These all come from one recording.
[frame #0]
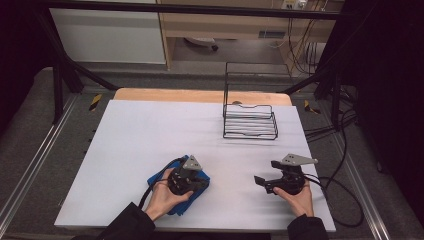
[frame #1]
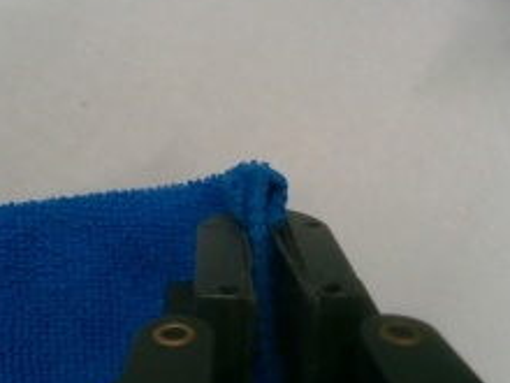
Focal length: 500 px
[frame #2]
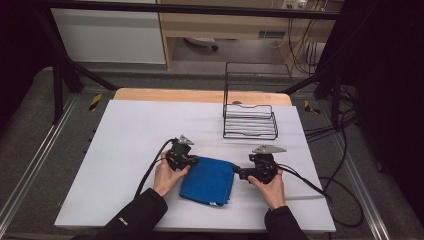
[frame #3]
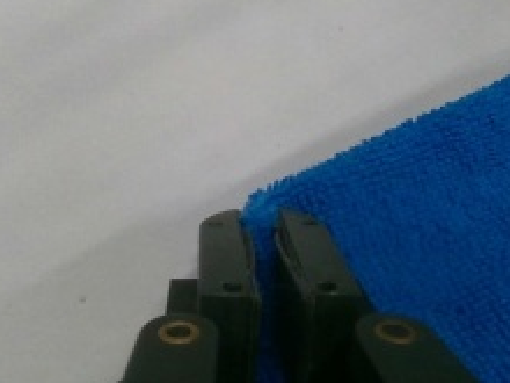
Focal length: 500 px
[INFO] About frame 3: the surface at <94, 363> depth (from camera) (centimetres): 10
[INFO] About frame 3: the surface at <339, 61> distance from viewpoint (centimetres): 15
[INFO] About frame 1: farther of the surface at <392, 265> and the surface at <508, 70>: surface at <508, 70>
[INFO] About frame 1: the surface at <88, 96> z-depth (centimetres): 16
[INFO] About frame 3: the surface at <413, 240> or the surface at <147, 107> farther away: surface at <147, 107>
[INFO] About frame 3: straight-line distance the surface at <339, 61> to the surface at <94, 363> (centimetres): 11
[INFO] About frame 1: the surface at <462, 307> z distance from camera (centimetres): 15
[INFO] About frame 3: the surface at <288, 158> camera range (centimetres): 13
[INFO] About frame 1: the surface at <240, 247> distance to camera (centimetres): 9
